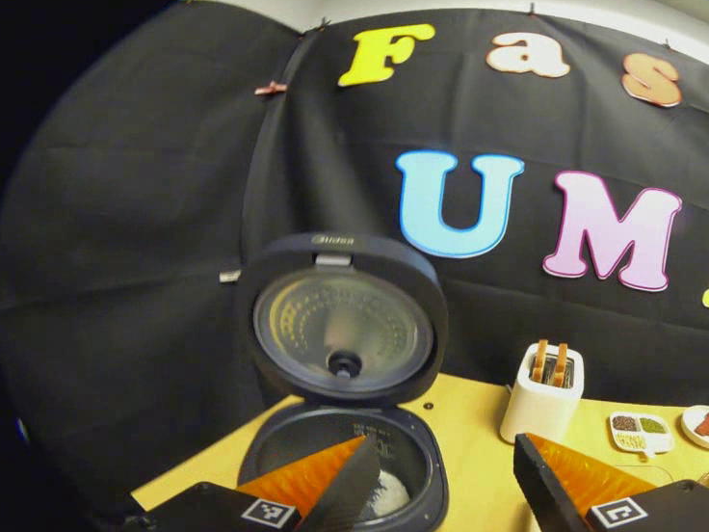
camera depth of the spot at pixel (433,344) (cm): 32.4
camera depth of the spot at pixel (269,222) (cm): 97.9
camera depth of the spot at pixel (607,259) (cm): 54.7
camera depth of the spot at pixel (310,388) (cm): 37.8
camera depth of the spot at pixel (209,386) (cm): 84.9
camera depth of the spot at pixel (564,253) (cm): 60.3
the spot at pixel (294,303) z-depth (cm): 33.1
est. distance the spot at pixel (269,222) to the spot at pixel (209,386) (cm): 62.0
